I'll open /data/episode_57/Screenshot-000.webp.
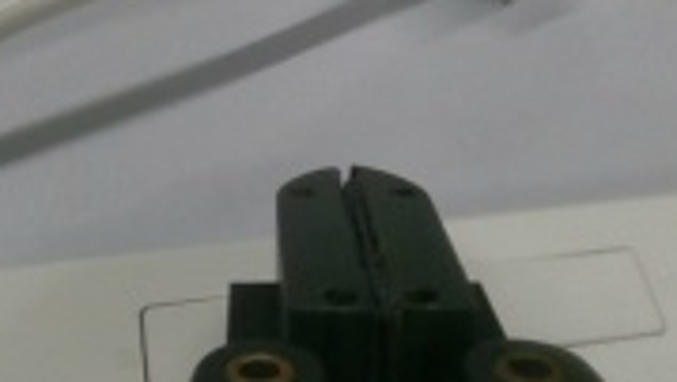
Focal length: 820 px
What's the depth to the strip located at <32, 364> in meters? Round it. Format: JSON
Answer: {"result_m": 0.11}
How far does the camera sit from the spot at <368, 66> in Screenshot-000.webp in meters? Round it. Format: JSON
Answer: {"result_m": 0.17}
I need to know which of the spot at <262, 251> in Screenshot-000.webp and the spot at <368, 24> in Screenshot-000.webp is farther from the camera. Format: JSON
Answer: {"result": "spot at <368, 24> in Screenshot-000.webp"}
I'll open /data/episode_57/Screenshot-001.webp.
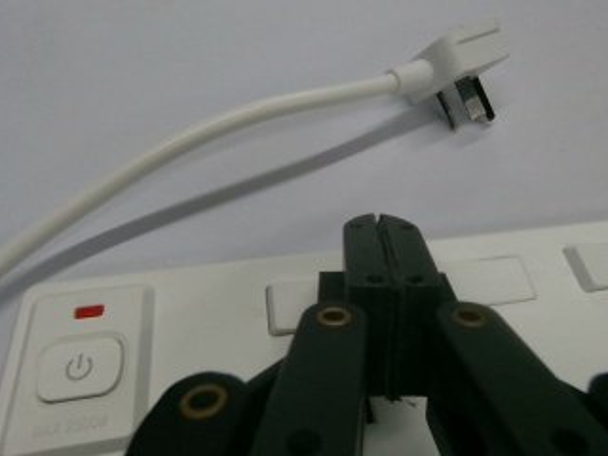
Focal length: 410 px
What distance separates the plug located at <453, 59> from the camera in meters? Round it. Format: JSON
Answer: {"result_m": 0.15}
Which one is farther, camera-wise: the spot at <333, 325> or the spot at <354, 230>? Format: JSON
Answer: {"result": "spot at <354, 230>"}
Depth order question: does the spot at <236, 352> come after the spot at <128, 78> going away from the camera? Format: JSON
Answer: {"result": false}
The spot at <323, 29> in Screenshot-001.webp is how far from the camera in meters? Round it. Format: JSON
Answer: {"result_m": 0.21}
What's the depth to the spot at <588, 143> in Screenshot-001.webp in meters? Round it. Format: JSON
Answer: {"result_m": 0.17}
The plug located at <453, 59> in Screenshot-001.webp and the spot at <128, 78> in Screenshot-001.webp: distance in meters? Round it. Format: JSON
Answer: {"result_m": 0.14}
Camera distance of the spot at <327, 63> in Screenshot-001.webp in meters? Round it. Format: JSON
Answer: {"result_m": 0.20}
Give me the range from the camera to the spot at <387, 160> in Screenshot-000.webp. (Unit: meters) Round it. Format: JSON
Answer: {"result_m": 0.16}
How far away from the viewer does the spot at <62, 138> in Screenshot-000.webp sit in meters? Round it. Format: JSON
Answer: {"result_m": 0.15}
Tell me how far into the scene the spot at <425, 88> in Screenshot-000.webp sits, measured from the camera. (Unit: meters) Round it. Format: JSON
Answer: {"result_m": 0.17}
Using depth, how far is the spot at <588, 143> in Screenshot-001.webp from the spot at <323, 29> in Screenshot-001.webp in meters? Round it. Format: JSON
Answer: {"result_m": 0.14}
